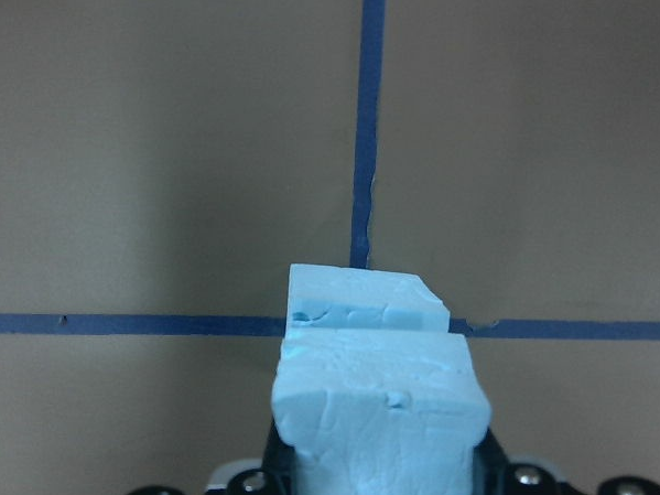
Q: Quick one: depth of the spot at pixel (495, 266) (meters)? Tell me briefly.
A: The spot at pixel (495, 266) sits 0.25 m from the camera.
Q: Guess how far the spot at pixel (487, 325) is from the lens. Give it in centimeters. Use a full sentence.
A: Looking through the camera, the spot at pixel (487, 325) is about 25 cm away.
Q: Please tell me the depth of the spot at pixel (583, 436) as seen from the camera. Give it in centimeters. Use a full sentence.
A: From the viewpoint of this photo, the spot at pixel (583, 436) is 26 cm away.
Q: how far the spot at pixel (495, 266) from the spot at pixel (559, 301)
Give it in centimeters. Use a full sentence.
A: The real-world distance between the spot at pixel (495, 266) and the spot at pixel (559, 301) is approximately 4 cm.
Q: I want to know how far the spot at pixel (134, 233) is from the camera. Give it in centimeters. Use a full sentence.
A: The spot at pixel (134, 233) appears at a camera distance of 24 cm.
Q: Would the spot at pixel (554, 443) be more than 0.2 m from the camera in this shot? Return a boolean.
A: True
